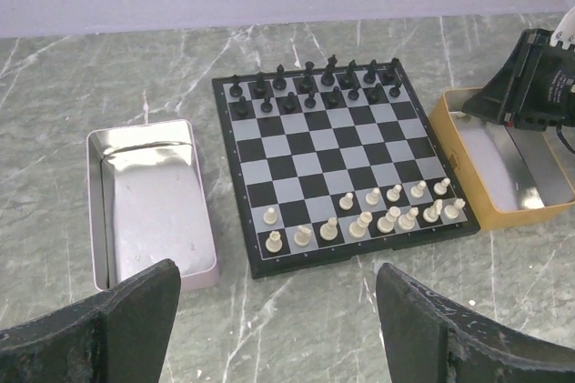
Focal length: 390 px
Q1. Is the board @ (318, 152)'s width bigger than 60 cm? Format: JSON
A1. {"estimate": false}

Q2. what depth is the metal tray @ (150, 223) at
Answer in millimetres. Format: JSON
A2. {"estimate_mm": 448}

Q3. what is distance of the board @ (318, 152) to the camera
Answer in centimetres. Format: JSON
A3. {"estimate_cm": 49.7}

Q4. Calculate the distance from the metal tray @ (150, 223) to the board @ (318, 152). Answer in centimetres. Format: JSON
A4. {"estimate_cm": 22.0}

